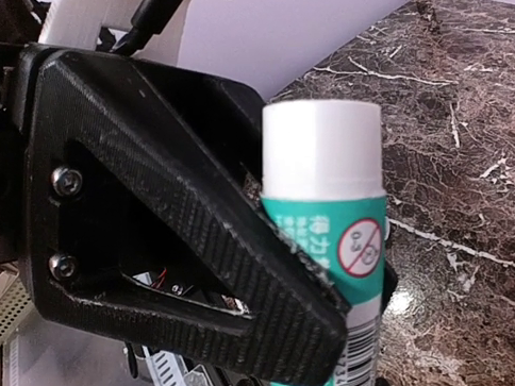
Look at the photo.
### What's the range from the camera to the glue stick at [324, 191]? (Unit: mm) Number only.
57

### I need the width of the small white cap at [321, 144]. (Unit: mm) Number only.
20

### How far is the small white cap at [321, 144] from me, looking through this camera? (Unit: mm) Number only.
57

